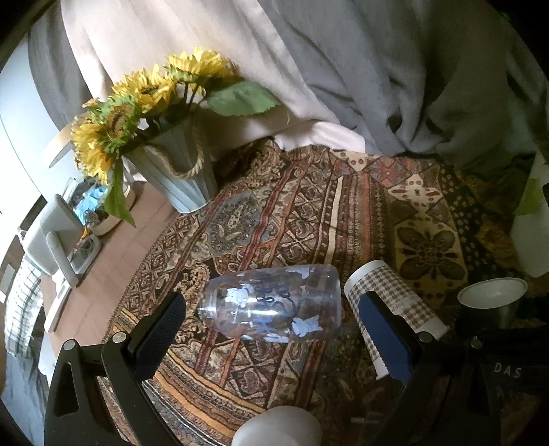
Measured from the camera, the spot at pixel <221, 279> is 19.1 cm away.
The estimated depth of the spot at pixel <362, 220> from the camera is 27.1 cm.
The z-distance from the camera to the spot at pixel <232, 78> is 25.7 cm.
From where the picture was taken, the spot at pixel <180, 141> is about 26.6 cm away.
The spot at pixel <120, 173> appears at a camera distance of 26.5 cm.
The photo places the spot at pixel <430, 130> at a depth of 23.4 cm.
Measured in 3D, the distance from the spot at pixel <232, 78> to the spot at pixel <120, 173> is 23.1 cm.
The camera is separated from the spot at pixel <220, 87> by 25.5 cm.
